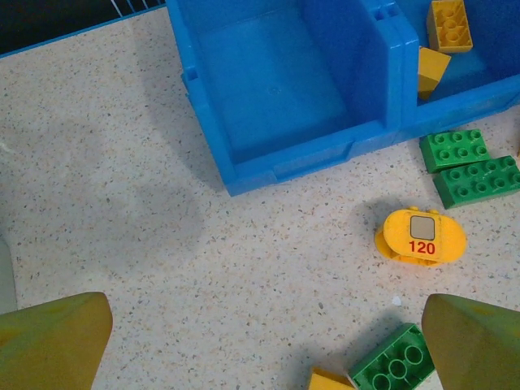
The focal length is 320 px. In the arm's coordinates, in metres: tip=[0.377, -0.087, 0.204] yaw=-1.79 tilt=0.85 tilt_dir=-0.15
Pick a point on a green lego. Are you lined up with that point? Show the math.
Green lego: at (400, 365)
Spot straight below the gripper: (281, 315)
Error right in the image ≈ 0.089 m
Error up in the image ≈ -0.035 m
Image right, in the arm's axes = (cos(yaw), sin(yaw)) = (cos(-1.79), sin(-1.79)) = (-0.217, -0.976)
Image up, in the arm's axes = (-sin(yaw), cos(yaw)) = (0.976, -0.217)
Move = error right × image right + error up × image up = 0.089 × (-0.217, -0.976) + (-0.035) × (0.976, -0.217) = (-0.053, -0.079) m
Target = tip + move = (0.377, -0.087) + (-0.053, -0.079) = (0.324, -0.166) m
Length of the move = √((-0.053)² + (-0.079)²) = 0.095 m
Lined up (within 0.02 m)? 0.095 ≥ 0.02, so no
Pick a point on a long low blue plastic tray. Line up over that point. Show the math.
Long low blue plastic tray: at (302, 85)
Spot straight below the gripper: (281, 315)
Error right in the image ≈ 0.026 m
Error up in the image ≈ 0.233 m
Image right, in the arm's axes = (cos(yaw), sin(yaw)) = (cos(-1.79), sin(-1.79)) = (-0.217, -0.976)
Image up, in the arm's axes = (-sin(yaw), cos(yaw)) = (0.976, -0.217)
Move = error right × image right + error up × image up = 0.026 × (-0.217, -0.976) + 0.233 × (0.976, -0.217) = (0.222, -0.076) m
Target = tip + move = (0.377, -0.087) + (0.222, -0.076) = (0.599, -0.163) m
Length of the move = √(0.222² + (-0.076)²) = 0.235 m
Lined up before the move (within 0.02 m)? 0.235 ≥ 0.02, so no
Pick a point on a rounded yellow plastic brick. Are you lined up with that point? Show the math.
Rounded yellow plastic brick: at (428, 239)
Spot straight below the gripper: (281, 315)
Error right in the image ≈ 0.118 m
Error up in the image ≈ 0.057 m
Image right, in the arm's axes = (cos(yaw), sin(yaw)) = (cos(-1.79), sin(-1.79)) = (-0.217, -0.976)
Image up, in the arm's axes = (-sin(yaw), cos(yaw)) = (0.976, -0.217)
Move = error right × image right + error up × image up = 0.118 × (-0.217, -0.976) + 0.057 × (0.976, -0.217) = (0.030, -0.128) m
Target = tip + move = (0.377, -0.087) + (0.030, -0.128) = (0.407, -0.215) m
Length of the move = √(0.030² + (-0.128)²) = 0.131 m
Lined up (within 0.02 m)? 0.131 ≥ 0.02, so no
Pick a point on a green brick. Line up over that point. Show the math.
Green brick: at (452, 149)
Spot straight below the gripper: (281, 315)
Error right in the image ≈ 0.158 m
Error up in the image ≈ 0.142 m
Image right, in the arm's axes = (cos(yaw), sin(yaw)) = (cos(-1.79), sin(-1.79)) = (-0.217, -0.976)
Image up, in the arm's axes = (-sin(yaw), cos(yaw)) = (0.976, -0.217)
Move = error right × image right + error up × image up = 0.158 × (-0.217, -0.976) + 0.142 × (0.976, -0.217) = (0.104, -0.185) m
Target = tip + move = (0.377, -0.087) + (0.104, -0.185) = (0.481, -0.272) m
Length of the move = √(0.104² + (-0.185)²) = 0.212 m
Lined up before the move (within 0.02 m)? 0.212 ≥ 0.02, so no
